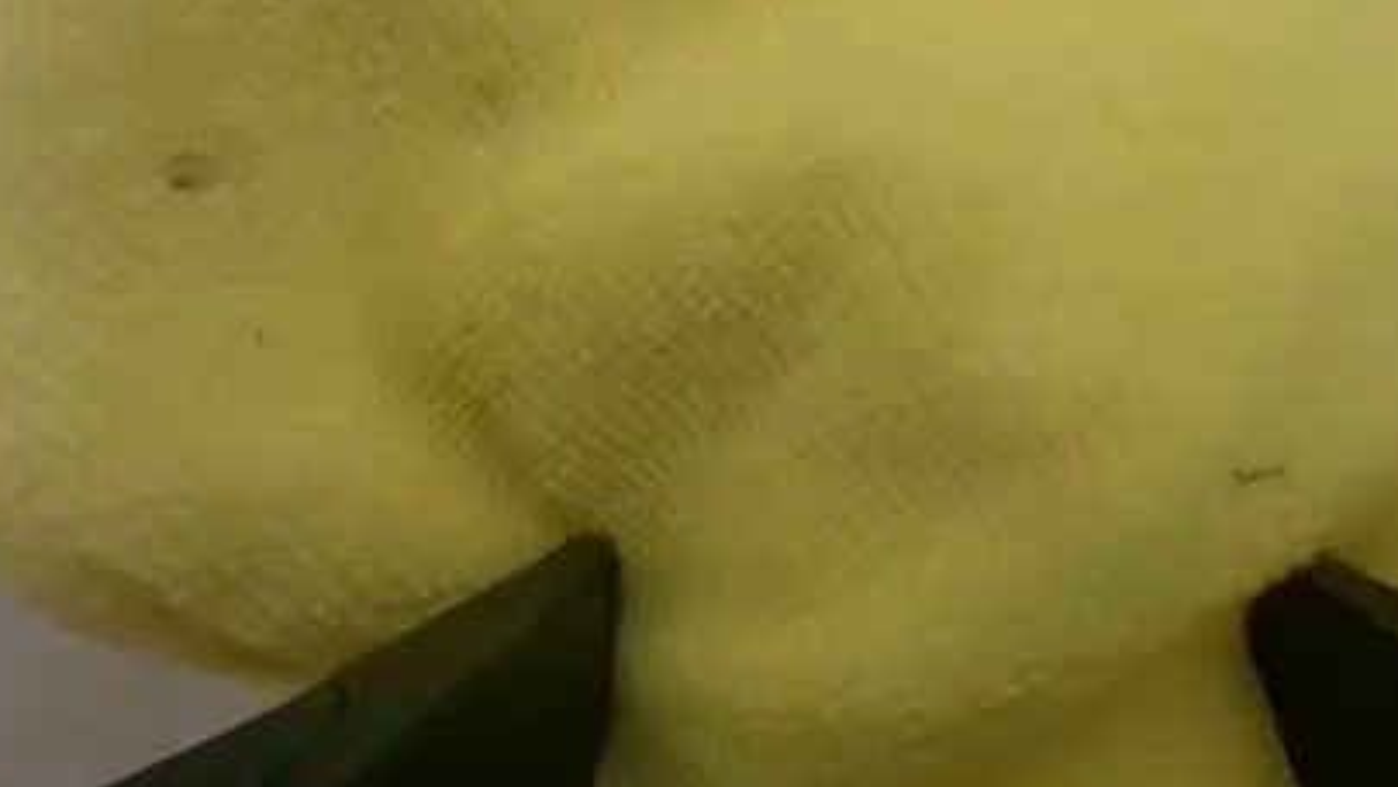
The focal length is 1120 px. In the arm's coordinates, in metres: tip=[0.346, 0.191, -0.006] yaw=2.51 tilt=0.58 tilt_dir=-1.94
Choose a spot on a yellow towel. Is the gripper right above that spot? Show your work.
Yellow towel: pixel (999, 198)
Spot straight below the gripper: (955, 585)
Error right in the picture ≈ 0.006 m
Error up in the picture ≈ 0.031 m
Picture right, in the arm's axes = (cos(yaw), sin(yaw)) = (cos(2.51), sin(2.51)) = (-0.807, 0.590)
Picture up, in the arm's axes = (-sin(yaw), cos(yaw)) = (-0.590, -0.807)
Move = error right · picture right + error up · picture up = 0.006 · (-0.807, 0.590) + 0.031 · (-0.590, -0.807) = (-0.023, -0.021) m
New position = tip + move = (0.346, 0.191) + (-0.023, -0.021) = (0.323, 0.170) m
Distance to move = √((-0.023)² + (-0.021)²) = 0.031 m
Lined up (within 0.02 m)? 0.031 ≥ 0.02, so no
